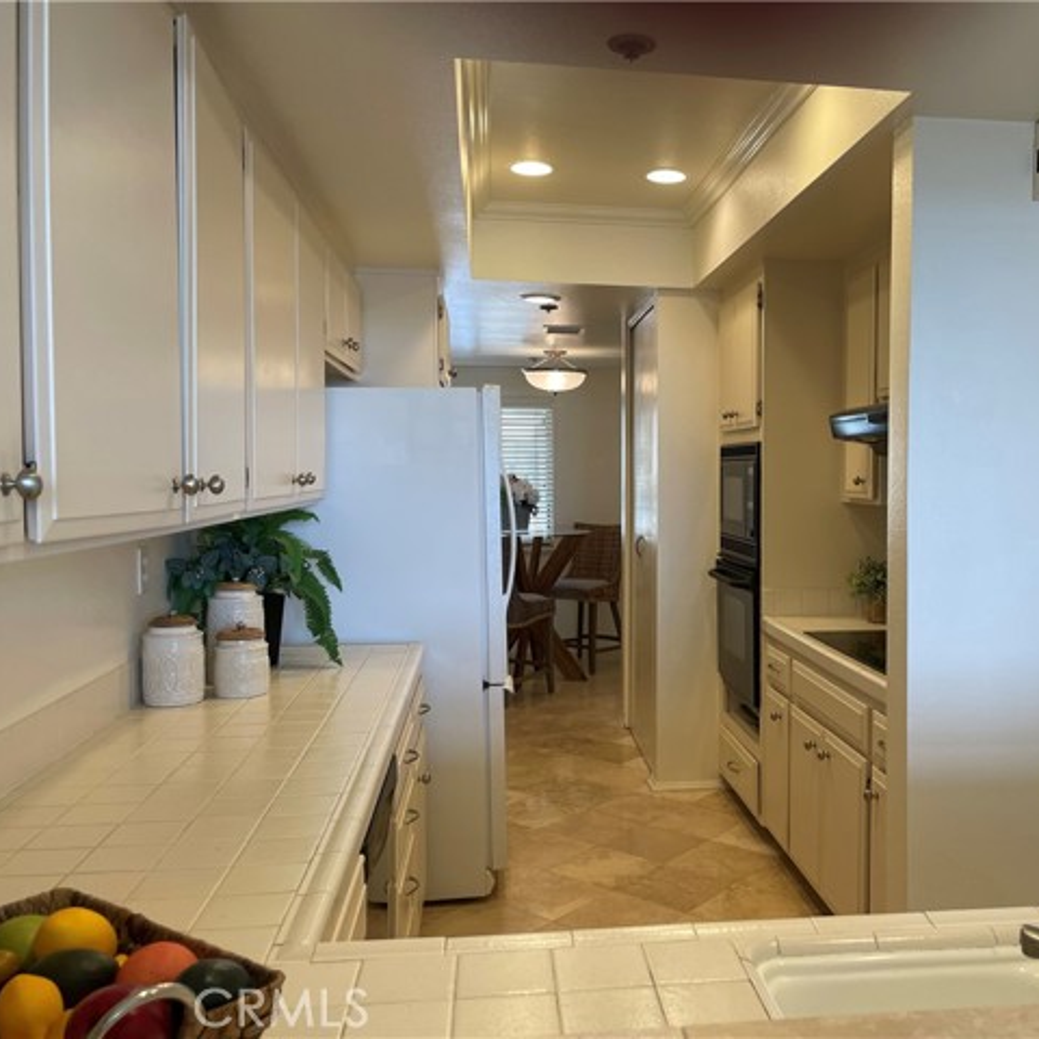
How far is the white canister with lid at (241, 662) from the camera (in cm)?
221.5
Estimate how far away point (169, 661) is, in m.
2.06
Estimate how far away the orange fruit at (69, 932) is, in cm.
77.2
